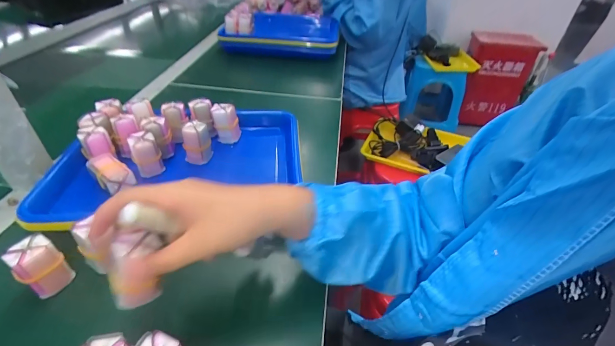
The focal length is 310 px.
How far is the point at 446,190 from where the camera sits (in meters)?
0.29

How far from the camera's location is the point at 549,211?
181 mm

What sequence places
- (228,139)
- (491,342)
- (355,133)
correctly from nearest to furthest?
(491,342) < (228,139) < (355,133)

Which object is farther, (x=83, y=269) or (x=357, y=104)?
(x=357, y=104)

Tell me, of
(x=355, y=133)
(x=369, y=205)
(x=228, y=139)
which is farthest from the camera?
(x=355, y=133)

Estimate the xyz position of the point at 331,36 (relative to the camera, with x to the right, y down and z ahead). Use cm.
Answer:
(8.2, -46.6, 106.5)

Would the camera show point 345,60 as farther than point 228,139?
Yes

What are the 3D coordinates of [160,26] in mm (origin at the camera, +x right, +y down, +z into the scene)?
(-881, -878, 1868)

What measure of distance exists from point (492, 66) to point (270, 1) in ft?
4.71

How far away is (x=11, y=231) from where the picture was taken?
349 millimetres

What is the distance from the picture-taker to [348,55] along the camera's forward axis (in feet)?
3.61

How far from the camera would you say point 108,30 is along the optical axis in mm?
2274

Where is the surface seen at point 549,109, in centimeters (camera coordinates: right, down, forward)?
(16.4, -4.3, 21.1)

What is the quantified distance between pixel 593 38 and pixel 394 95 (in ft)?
5.36

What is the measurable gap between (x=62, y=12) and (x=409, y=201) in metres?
1.73

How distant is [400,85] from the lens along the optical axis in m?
1.36

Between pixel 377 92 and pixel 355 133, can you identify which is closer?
pixel 377 92

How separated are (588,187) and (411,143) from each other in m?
0.83

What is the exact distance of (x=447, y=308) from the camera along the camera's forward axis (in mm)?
231

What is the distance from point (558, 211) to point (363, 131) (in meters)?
1.29

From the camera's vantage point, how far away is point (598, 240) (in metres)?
0.16

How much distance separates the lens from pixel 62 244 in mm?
352

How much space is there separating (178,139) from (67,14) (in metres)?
1.38
